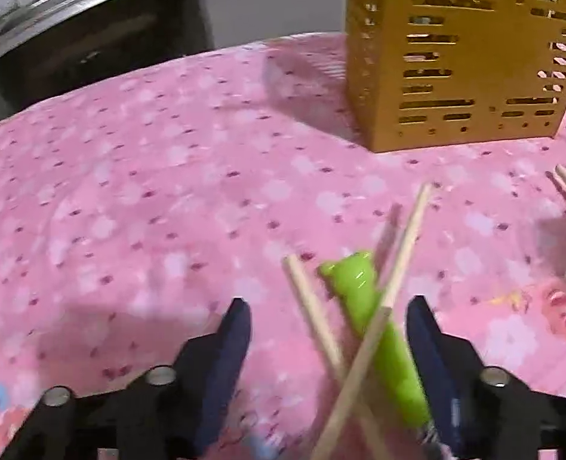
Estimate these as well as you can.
how far away is the point at [243, 189] from the camera in this shot
Give it in inches. Just the number. Answer: 7.9
how far away is the point at [331, 54] from the camera in this shot
Give it in inches. Just the number. Answer: 11.4
how far away is the point at [98, 376] from the camera in this shot
Give it in inches. Just the number. Answer: 5.6
how far away is the point at [510, 385] from the camera in this shot
Give it in inches. Just the number. Answer: 2.6
how far away is the point at [149, 374] from the camera in this shot
Give it in inches. Just the number. Answer: 3.1
